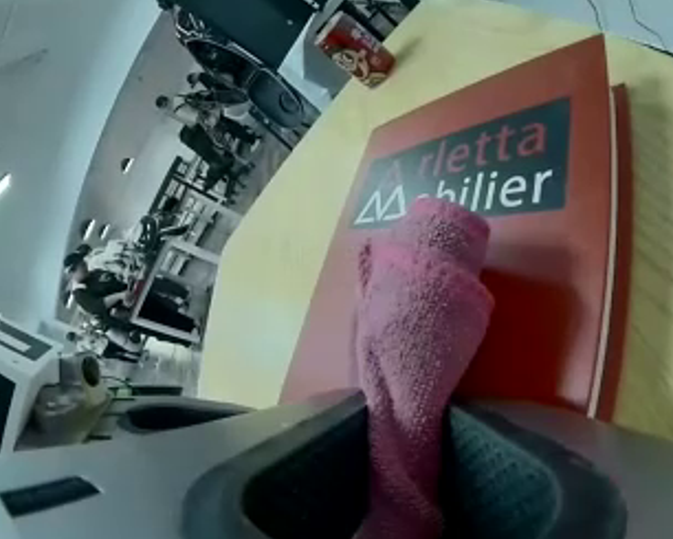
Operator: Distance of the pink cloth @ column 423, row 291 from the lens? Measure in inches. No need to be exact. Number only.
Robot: 4
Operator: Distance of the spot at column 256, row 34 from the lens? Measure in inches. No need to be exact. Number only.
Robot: 39
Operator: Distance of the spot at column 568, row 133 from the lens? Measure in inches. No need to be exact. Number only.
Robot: 4
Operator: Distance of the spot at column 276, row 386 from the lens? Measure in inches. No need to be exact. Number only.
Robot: 11
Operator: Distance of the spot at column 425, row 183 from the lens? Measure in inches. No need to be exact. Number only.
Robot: 6
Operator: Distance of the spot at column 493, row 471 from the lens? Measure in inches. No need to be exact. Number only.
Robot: 3
